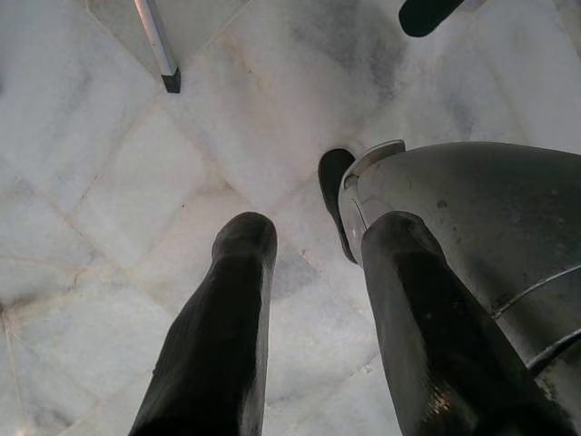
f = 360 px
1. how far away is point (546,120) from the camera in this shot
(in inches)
21.6 in
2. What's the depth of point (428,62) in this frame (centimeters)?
53.9 cm
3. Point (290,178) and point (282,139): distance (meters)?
0.061 m
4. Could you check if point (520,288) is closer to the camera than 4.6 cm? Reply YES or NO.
NO
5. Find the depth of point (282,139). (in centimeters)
56.3 cm
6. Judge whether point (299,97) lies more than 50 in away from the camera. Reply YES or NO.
NO
